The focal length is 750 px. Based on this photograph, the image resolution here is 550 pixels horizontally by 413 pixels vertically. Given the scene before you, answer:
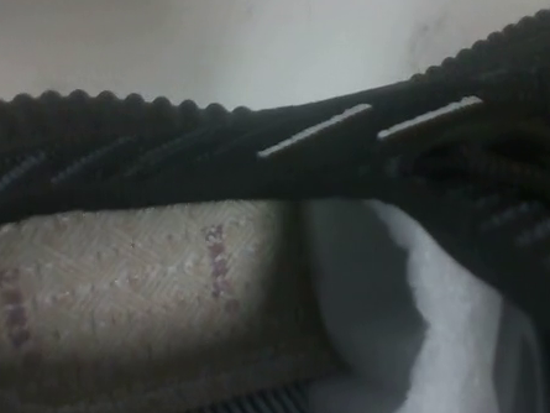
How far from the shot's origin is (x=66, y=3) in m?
0.251

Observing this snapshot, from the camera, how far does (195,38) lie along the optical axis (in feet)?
0.812

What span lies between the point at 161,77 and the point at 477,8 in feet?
0.346

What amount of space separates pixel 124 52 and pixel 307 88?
0.062 metres

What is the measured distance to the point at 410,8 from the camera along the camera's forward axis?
24.1 cm

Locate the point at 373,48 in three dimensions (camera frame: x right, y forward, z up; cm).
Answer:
(3.2, 24.2, 5.1)

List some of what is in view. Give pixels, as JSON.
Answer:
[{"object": "insole", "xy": [121, 308]}]

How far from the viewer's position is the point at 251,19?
0.244 meters

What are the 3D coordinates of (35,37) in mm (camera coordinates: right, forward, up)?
(-81, 255, 57)

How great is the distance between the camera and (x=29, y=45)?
256 millimetres

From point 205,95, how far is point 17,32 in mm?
68

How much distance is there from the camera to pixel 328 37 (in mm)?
243

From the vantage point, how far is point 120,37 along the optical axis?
251 millimetres

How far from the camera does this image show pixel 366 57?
0.243 metres

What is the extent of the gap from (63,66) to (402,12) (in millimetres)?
114
